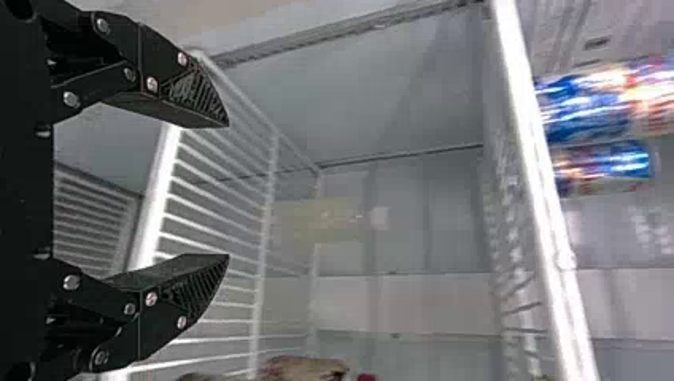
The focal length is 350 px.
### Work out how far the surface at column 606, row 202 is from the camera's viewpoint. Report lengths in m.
I'd estimate 0.486 meters.

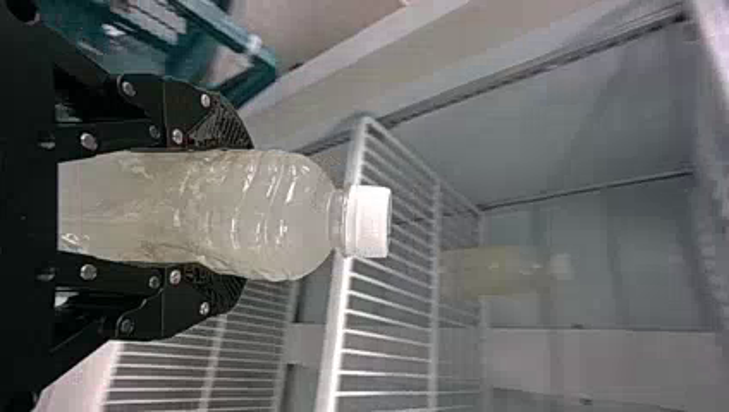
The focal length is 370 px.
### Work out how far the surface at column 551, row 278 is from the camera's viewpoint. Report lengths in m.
I'd estimate 0.406 meters.

